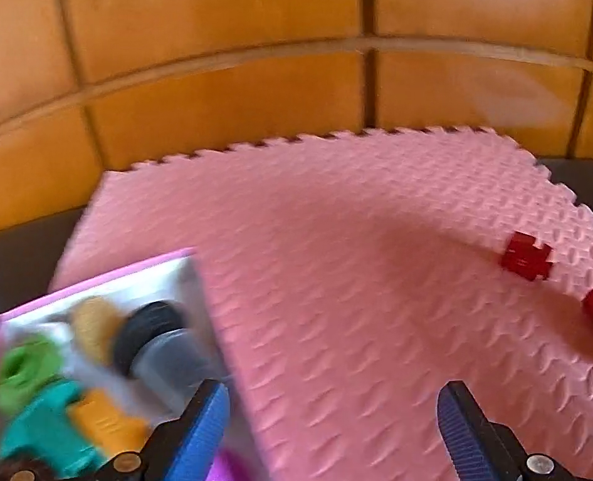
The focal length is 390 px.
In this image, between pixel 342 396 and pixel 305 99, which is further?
pixel 305 99

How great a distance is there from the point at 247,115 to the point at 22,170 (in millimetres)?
368

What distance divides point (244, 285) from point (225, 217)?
10.3 centimetres

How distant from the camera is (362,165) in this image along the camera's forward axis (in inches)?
17.71

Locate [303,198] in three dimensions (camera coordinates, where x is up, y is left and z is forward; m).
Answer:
(0.044, -0.007, 0.401)

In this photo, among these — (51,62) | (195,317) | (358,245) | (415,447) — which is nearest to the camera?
(415,447)

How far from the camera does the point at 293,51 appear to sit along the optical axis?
45.7 cm

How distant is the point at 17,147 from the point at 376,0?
54.7cm

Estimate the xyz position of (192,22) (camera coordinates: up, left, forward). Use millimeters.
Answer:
(274, 134, 416)

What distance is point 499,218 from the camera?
35.4 centimetres

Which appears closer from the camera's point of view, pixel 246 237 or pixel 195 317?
pixel 195 317

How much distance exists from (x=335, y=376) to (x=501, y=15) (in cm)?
52.7

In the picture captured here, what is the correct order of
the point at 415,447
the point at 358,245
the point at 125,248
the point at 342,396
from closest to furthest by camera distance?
the point at 415,447, the point at 342,396, the point at 358,245, the point at 125,248

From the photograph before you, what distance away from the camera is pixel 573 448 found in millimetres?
166

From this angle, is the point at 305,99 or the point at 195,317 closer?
the point at 195,317

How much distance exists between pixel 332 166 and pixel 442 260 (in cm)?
19.2

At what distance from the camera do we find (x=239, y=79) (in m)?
0.472

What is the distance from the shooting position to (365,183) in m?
0.417

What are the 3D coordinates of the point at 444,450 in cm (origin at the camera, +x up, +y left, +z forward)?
(-11.9, -8.3, 18.5)

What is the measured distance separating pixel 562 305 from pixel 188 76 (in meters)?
0.490

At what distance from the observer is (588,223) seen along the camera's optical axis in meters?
0.341

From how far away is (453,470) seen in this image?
17.4 cm

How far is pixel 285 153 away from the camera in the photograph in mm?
487
